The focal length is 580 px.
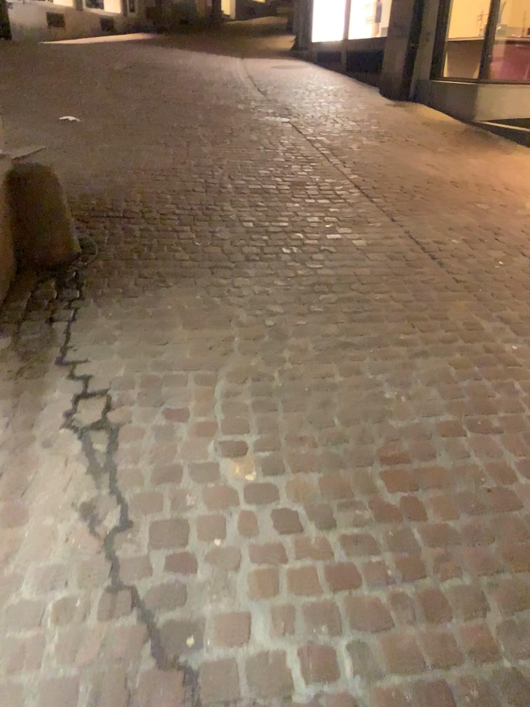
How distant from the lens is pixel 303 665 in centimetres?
127

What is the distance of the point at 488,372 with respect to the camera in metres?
2.34

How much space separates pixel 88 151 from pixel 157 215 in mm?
1678

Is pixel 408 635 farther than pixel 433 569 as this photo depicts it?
No

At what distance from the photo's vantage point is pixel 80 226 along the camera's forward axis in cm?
341

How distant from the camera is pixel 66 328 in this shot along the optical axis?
244 cm

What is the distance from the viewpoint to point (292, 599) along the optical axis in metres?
1.41

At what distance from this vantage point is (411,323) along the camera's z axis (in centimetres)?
268

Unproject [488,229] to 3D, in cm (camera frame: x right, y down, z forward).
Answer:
(150, -78, 389)

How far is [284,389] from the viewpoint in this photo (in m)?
2.16

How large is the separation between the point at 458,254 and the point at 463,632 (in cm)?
254

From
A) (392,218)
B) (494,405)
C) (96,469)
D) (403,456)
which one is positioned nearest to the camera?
(96,469)

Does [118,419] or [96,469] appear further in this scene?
[118,419]

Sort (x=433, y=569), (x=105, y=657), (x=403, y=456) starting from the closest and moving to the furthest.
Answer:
(x=105, y=657) → (x=433, y=569) → (x=403, y=456)

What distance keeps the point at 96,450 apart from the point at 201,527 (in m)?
0.45

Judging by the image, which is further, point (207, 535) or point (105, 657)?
point (207, 535)

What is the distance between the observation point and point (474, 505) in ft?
5.59

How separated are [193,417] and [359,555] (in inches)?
29.1

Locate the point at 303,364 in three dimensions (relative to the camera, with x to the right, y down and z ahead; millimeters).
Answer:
(157, 74, 2316)

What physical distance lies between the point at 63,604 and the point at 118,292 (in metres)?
1.65

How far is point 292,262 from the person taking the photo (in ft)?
10.5

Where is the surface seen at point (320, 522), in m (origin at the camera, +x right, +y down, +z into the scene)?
(0.16, 0.49, 1.63)

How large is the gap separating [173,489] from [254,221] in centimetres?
235
